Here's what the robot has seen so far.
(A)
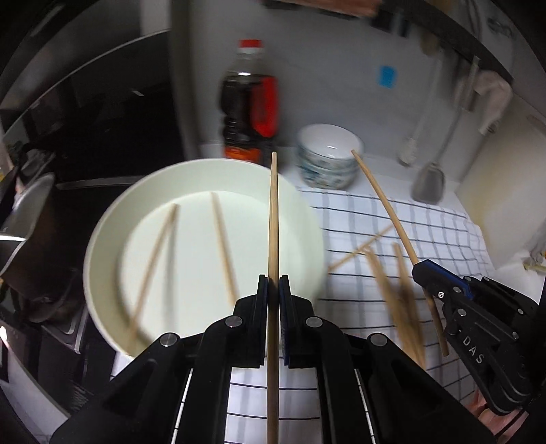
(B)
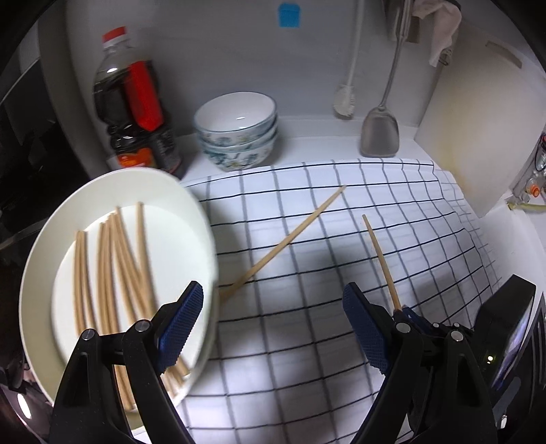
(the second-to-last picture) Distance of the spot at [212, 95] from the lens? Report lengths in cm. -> The spot at [212, 95] sits about 34.0 cm away.
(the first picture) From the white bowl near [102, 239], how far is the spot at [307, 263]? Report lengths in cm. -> approx 27.3 cm
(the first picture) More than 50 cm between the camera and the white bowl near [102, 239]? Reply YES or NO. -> NO
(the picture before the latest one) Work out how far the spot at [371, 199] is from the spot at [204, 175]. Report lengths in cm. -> The distance is about 30.0 cm.
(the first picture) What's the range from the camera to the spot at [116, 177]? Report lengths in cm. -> Depth: 38.4 cm.
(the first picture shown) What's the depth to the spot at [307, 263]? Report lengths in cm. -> Roughly 24.7 cm from the viewpoint.
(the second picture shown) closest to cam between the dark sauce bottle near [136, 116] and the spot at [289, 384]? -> Going with the spot at [289, 384].
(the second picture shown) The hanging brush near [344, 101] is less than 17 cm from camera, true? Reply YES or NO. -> NO
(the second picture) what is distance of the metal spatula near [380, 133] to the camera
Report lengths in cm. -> The depth is 30.7 cm.
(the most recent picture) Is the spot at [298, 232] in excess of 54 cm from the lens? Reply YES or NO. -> NO
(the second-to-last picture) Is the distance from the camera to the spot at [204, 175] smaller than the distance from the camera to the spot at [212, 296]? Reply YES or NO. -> NO
